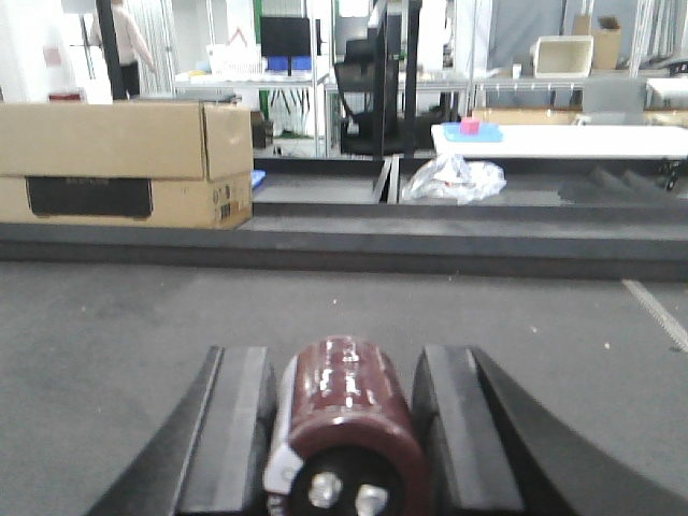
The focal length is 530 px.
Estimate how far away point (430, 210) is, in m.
1.138
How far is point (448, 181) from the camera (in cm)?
158.2
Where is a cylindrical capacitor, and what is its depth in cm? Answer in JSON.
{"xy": [344, 424], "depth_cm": 8.5}
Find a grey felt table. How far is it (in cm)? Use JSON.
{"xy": [129, 333], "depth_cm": 77.5}
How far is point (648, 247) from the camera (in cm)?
87.8
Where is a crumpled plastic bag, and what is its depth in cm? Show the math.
Pixel: (452, 177)
Edge pixels: (411, 176), (505, 181)
Size in pixels = sqrt((505 - 411)**2 + (181 - 176)**2) = 94 px
Actual size ~ 28.0 cm
Depth = focal length * actual size / size in pixels = 530 * 28.0 / 94 = 157.9 cm
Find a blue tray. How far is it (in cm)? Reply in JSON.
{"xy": [489, 133], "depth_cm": 214.1}
